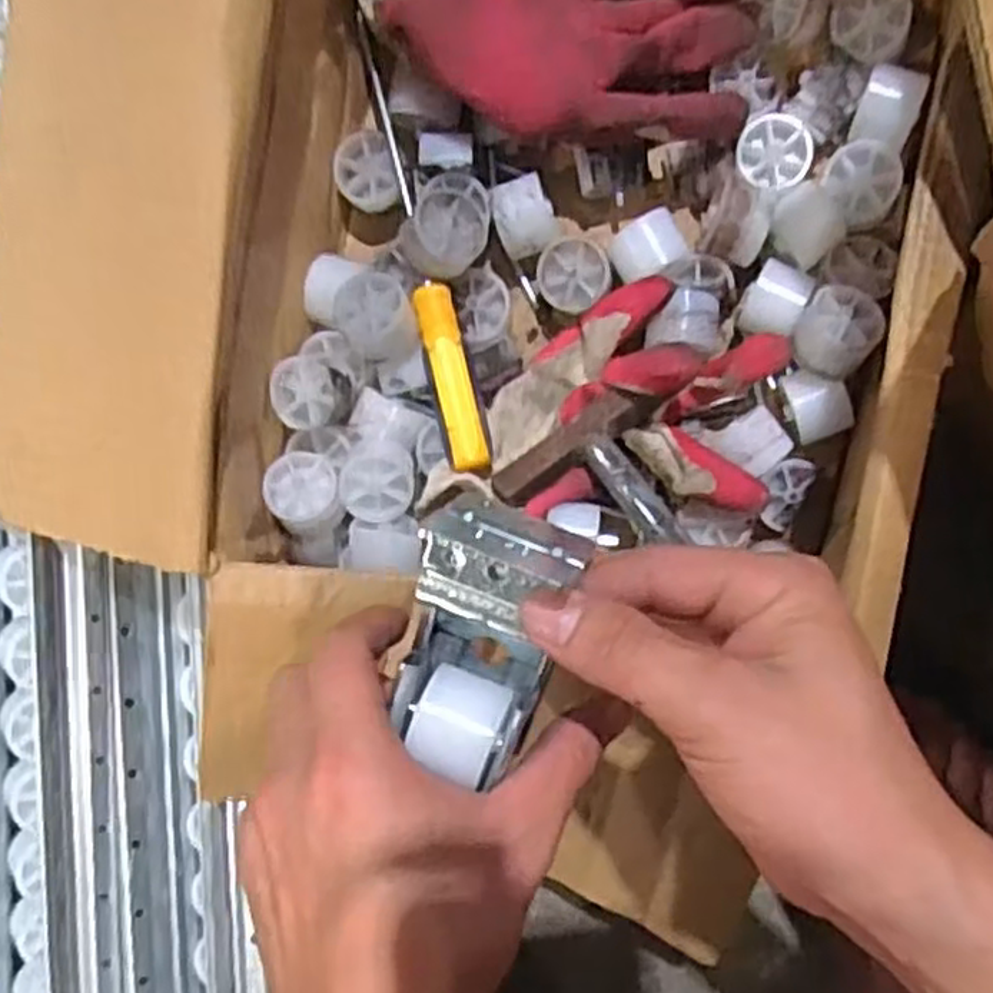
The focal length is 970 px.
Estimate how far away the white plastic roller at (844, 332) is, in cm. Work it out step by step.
Edge pixels: (859, 289), (813, 373)
Physical size ≈ 4.3 cm
Size in pixels = sqrt((859 - 813)^2 + (373 - 289)^2) = 96 px
Depth = focal length * physical size / size in pixels = 970 * 4.3 / 96 = 43.4 cm
